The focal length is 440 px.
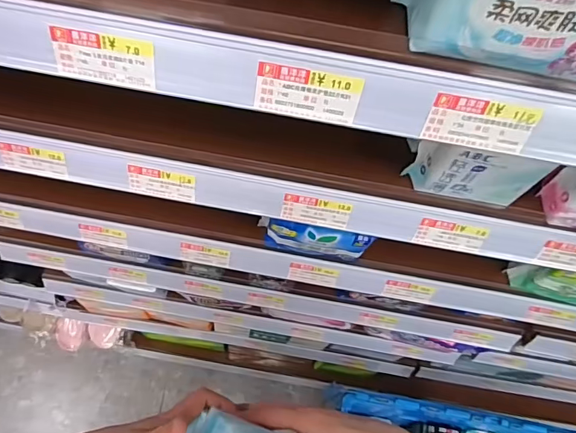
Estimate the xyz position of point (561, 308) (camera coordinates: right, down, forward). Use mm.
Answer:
(347, 121, 580)

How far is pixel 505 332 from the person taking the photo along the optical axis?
0.74m

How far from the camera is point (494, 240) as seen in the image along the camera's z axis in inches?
16.82

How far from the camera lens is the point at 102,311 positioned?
1.09 metres

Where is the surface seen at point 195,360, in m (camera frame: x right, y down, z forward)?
(-0.330, 0.517, 1.493)

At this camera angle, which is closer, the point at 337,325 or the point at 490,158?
the point at 490,158

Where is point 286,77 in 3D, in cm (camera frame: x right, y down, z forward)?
(-0.2, -8.2, 27.9)

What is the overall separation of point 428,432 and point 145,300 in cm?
66.3

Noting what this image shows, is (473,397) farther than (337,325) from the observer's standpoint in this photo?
Yes

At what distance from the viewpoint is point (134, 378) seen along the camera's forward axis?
5.025ft

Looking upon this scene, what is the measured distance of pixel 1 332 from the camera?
149.3cm

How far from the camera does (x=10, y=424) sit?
1.42m

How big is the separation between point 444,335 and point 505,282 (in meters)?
0.20

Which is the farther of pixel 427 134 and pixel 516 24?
pixel 427 134

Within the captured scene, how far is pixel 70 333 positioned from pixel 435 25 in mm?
1414

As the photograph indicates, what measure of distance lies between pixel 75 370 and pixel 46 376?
10.9 centimetres

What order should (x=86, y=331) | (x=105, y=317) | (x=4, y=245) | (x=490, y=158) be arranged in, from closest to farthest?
(x=490, y=158) → (x=4, y=245) → (x=105, y=317) → (x=86, y=331)

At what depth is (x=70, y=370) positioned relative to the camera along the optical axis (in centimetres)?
148.4

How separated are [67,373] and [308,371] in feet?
2.85

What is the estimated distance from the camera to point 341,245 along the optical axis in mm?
490

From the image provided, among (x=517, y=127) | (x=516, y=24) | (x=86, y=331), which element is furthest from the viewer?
(x=86, y=331)

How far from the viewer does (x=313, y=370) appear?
4.722 feet

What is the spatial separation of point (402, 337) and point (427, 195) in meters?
0.48
